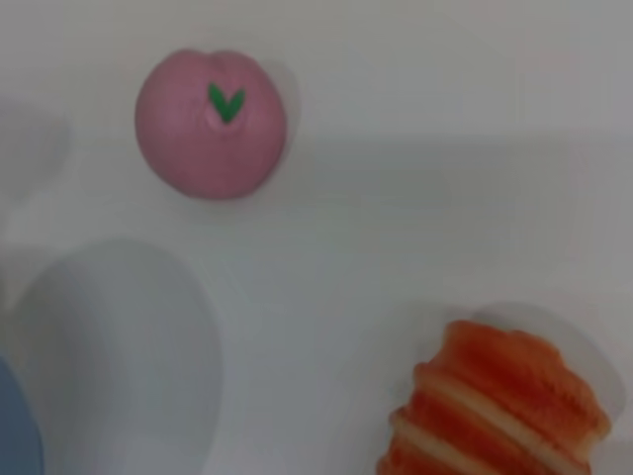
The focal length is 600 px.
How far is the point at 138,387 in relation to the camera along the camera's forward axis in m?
0.272

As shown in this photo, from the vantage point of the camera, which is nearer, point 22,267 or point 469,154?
point 469,154

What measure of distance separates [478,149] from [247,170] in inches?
3.70

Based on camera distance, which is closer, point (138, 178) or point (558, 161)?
point (558, 161)

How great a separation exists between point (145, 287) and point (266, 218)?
69 mm

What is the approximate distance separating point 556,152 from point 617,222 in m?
0.034

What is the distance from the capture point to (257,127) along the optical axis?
24.9 centimetres

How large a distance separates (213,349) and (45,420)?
0.328 ft

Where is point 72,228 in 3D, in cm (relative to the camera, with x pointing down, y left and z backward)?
(-0.6, 13.2, -31.7)

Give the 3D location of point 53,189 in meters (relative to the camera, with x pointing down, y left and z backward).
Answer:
(-0.027, 0.148, -0.331)

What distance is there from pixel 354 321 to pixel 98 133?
7.33 inches

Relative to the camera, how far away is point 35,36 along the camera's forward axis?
37.8 centimetres

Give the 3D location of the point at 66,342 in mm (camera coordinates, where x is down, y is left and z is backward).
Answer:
(51, 126, -297)

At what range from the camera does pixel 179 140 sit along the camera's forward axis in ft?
0.796

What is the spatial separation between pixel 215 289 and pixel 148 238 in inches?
1.93

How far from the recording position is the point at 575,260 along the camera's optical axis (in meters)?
0.212

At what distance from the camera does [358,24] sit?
10.83 inches

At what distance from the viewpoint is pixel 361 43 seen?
0.272 metres

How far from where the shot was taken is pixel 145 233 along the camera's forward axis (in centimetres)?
29.5

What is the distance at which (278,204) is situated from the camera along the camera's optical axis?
0.878ft
